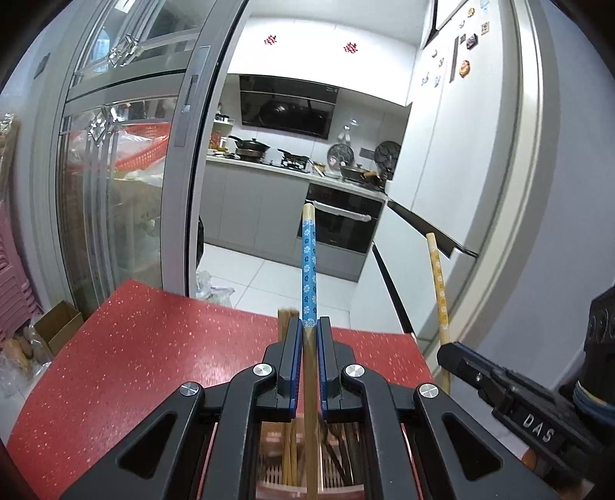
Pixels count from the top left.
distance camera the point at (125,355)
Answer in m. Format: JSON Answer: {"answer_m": 0.300}
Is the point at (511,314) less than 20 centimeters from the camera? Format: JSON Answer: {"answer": false}
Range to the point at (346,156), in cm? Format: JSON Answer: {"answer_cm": 210.5}
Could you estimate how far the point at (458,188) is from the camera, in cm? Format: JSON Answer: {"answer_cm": 54.5}
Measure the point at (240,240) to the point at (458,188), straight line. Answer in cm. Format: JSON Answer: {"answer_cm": 180.3}
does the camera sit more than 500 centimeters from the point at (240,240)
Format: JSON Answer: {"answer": false}
